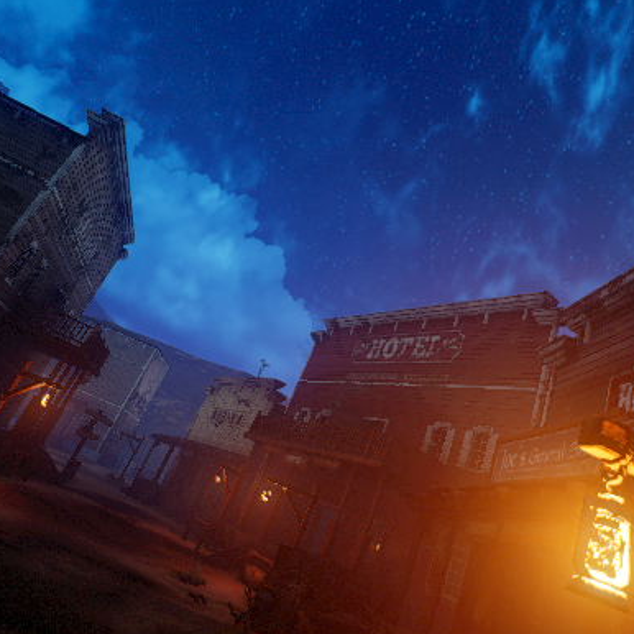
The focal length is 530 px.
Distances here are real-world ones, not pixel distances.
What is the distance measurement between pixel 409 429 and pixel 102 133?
55.4ft

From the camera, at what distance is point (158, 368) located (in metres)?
56.1

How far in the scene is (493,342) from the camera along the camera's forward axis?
68.8 feet

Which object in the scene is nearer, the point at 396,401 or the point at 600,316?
the point at 600,316

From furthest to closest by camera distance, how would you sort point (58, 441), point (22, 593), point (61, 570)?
1. point (58, 441)
2. point (61, 570)
3. point (22, 593)

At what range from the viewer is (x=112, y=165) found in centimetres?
2323

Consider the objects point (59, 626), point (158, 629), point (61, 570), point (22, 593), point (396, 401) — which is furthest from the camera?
point (396, 401)

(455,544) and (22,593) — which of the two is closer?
(22,593)

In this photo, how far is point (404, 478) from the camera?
18200 millimetres

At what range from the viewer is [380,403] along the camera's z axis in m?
24.6

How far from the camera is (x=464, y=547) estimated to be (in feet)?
57.7

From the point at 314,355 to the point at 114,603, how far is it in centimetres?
2243

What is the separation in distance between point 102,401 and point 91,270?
2468cm

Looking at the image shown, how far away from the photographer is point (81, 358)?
78.1 feet

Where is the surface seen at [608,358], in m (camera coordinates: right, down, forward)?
(6.12, 0.86, 10.64)

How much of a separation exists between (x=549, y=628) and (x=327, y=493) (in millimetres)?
13995

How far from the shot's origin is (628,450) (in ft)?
7.45

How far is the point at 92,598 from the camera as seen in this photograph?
9361 mm

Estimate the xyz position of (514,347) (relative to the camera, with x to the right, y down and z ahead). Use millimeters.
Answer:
(7723, 1142, 19953)

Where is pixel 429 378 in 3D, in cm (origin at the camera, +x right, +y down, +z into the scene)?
(498, 262, 2286)

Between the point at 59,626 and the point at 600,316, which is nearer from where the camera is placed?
the point at 59,626

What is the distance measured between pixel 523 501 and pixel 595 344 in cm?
537

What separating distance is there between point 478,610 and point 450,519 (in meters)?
2.75
